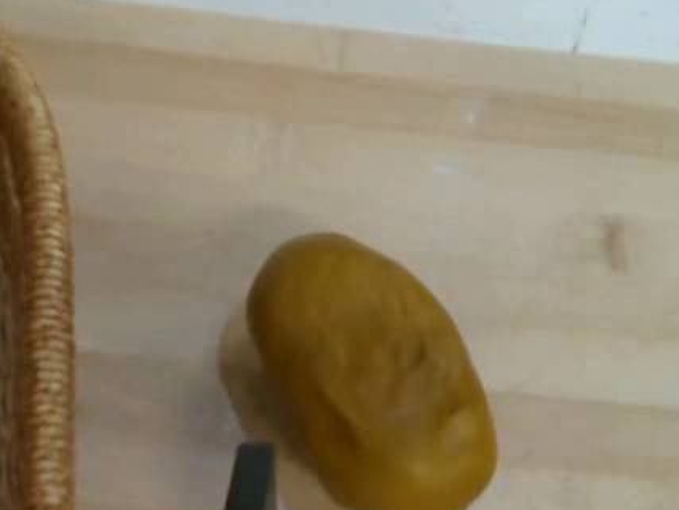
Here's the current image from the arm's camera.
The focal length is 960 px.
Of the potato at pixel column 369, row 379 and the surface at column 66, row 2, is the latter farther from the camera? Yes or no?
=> yes
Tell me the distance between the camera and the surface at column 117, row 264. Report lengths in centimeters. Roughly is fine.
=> about 33 cm
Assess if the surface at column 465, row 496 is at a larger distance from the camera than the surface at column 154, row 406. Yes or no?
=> no
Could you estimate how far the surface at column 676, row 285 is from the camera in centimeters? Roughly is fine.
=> about 35 cm
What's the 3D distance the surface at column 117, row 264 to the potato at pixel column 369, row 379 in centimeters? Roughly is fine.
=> about 11 cm
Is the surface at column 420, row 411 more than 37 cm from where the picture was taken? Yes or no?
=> no
